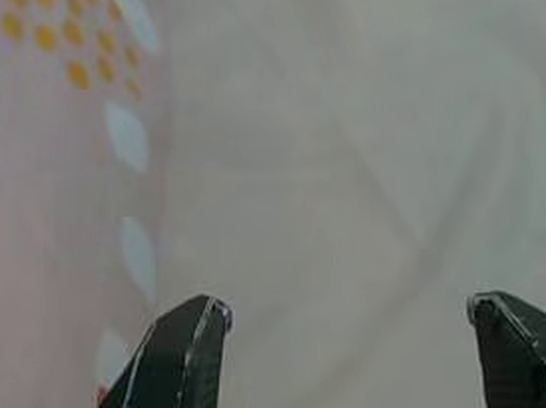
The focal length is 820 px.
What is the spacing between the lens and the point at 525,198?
0.32m

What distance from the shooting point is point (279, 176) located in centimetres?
32.1

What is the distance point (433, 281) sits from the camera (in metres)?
0.29

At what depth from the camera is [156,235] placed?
8.68 inches

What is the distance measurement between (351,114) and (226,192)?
0.07m

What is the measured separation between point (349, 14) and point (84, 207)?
239 millimetres

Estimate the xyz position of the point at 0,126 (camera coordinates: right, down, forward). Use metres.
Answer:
(-0.060, -0.017, 0.177)

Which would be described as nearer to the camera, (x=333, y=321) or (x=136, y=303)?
(x=136, y=303)

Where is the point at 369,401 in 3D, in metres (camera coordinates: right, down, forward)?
(0.031, 0.064, 0.260)

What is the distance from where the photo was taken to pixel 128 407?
0.08 m

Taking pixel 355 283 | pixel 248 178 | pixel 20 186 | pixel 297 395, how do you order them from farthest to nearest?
pixel 248 178, pixel 355 283, pixel 297 395, pixel 20 186

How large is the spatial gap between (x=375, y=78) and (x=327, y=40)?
33 millimetres

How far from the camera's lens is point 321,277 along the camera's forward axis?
0.29m

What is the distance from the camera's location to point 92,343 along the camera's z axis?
170 millimetres

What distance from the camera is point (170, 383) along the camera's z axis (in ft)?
0.28

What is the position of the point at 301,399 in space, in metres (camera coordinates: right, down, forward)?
(0.009, 0.063, 0.259)

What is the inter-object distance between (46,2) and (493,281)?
18.0 cm

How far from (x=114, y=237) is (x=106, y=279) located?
1.3 cm

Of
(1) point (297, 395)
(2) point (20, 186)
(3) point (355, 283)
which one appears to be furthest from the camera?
(3) point (355, 283)

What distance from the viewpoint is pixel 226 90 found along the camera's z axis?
1.158 ft

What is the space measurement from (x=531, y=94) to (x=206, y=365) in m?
0.30
